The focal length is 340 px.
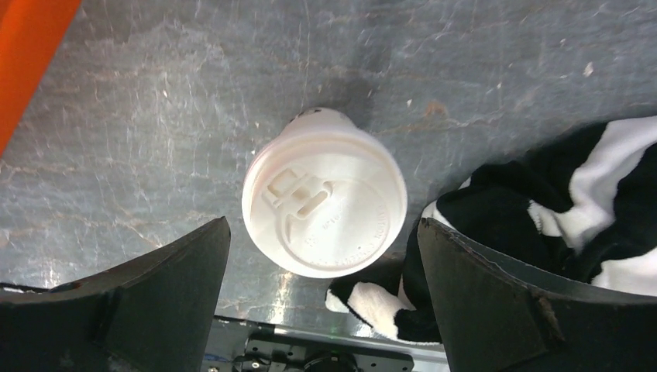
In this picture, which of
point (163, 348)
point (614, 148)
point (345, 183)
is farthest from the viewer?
point (614, 148)

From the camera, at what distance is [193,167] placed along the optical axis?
0.283 meters

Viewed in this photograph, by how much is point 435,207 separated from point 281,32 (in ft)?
0.617

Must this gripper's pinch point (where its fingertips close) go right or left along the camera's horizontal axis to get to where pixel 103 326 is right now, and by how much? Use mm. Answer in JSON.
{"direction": "left", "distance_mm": 42}

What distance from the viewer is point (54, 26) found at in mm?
226

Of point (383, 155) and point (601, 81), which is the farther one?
point (601, 81)

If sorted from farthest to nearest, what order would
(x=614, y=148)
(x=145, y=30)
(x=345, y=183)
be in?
1. (x=614, y=148)
2. (x=145, y=30)
3. (x=345, y=183)

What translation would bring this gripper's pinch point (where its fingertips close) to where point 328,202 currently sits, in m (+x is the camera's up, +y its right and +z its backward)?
(0.009, 0.003, -0.023)

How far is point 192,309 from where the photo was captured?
10.8cm

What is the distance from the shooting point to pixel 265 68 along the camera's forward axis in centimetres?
25.1

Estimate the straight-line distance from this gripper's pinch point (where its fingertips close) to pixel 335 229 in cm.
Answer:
3.1

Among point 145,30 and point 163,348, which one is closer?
point 163,348

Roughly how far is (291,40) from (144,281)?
8.24 inches

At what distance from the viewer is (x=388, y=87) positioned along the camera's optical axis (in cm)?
26.2

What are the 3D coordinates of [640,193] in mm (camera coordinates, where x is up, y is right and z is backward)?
(-5, 242, -257)

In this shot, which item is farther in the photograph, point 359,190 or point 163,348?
point 359,190

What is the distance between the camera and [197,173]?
286mm

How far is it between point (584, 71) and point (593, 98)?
2.6cm

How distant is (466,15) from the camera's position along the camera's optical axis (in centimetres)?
24.2

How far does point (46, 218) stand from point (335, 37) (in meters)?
0.297

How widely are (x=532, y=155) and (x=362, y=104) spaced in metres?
0.160

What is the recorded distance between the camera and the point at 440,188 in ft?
0.997

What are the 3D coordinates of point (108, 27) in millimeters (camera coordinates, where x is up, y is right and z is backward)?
(112, -154, -234)

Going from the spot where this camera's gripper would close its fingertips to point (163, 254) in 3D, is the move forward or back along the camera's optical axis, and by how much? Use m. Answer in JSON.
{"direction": "back", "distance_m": 0.051}

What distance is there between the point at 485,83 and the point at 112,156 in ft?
1.011

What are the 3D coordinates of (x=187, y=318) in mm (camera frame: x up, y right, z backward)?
(-41, -44, -104)

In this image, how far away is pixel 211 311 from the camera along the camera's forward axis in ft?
0.415
